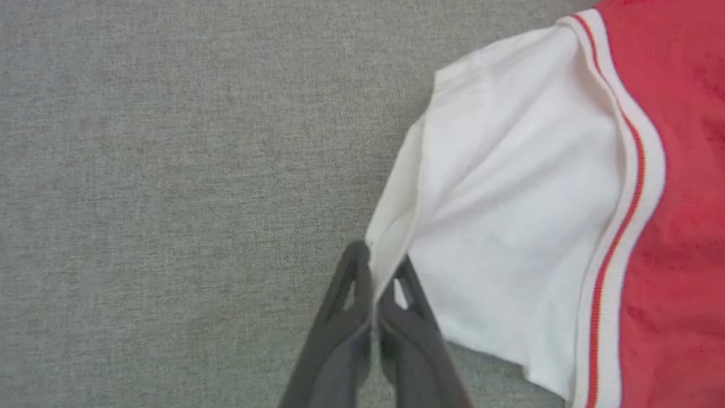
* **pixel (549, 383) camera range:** 6.0 inches.
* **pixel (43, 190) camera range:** 6.3 inches.
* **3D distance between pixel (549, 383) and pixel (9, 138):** 8.9 inches.
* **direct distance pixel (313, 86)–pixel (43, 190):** 4.4 inches.
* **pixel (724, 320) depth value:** 6.2 inches.
